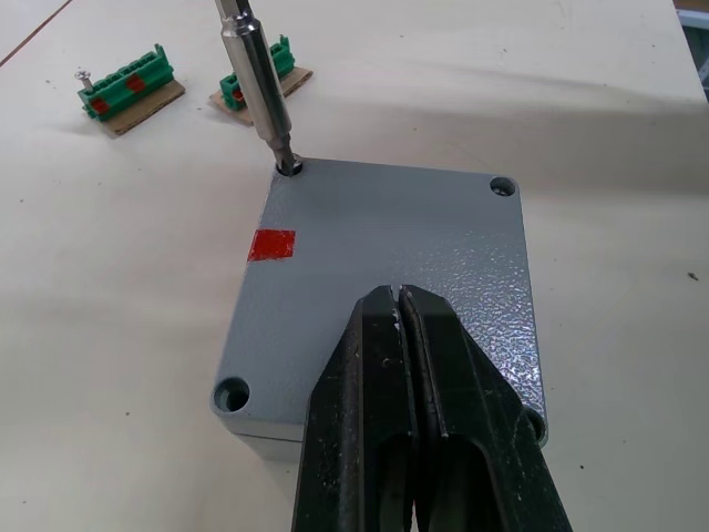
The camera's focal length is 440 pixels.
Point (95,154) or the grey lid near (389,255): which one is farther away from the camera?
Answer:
Point (95,154), by depth.
